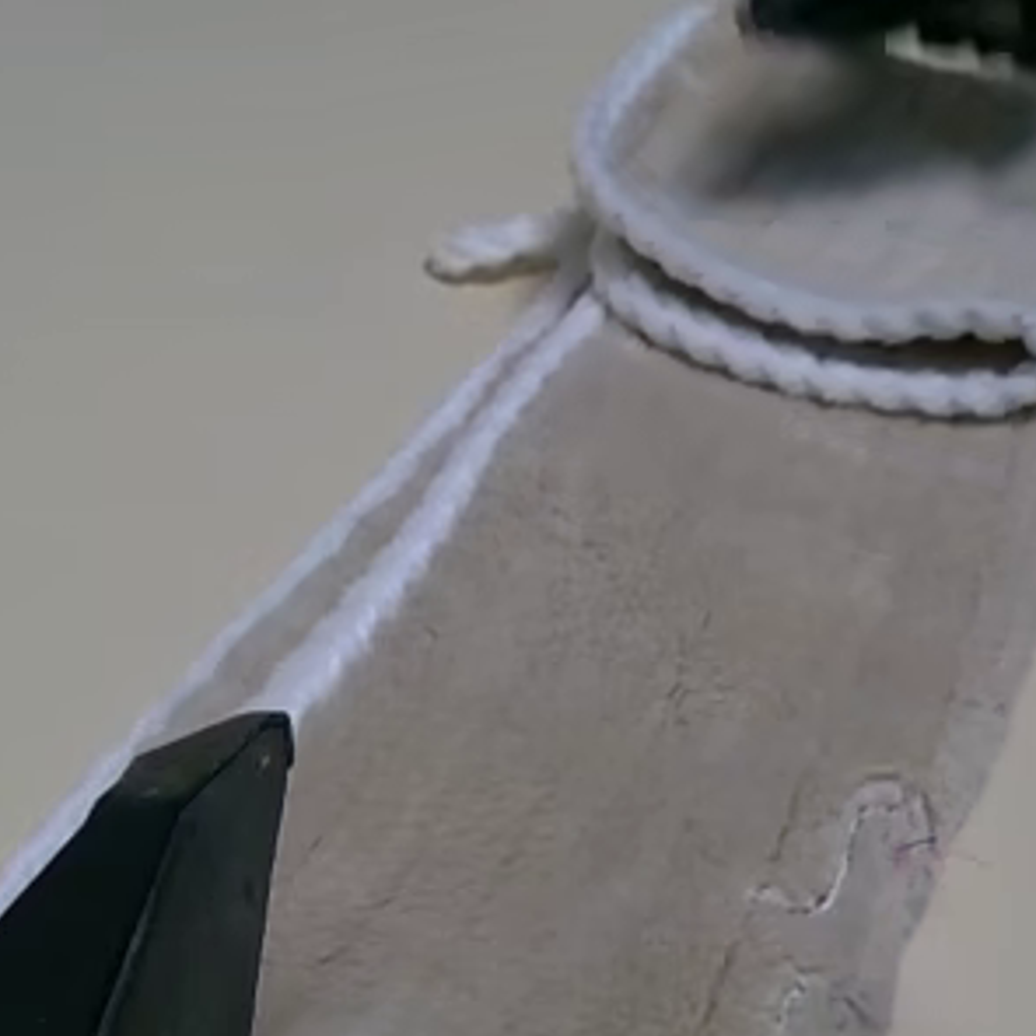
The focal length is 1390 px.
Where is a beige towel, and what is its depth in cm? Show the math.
Position in the image: (645, 666)
Endpoints: (295, 569), (970, 801)
Size in pixels = √((970 - 295)² + (801 - 569)²) = 714 px
True size ≈ 13.5 cm
Distance from the camera = focal length × true size / size in pixels = 1390 × 13.5 / 714 = 26.3 cm
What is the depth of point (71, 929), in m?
0.084
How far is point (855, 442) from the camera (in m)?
0.306
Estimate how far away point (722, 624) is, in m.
0.264
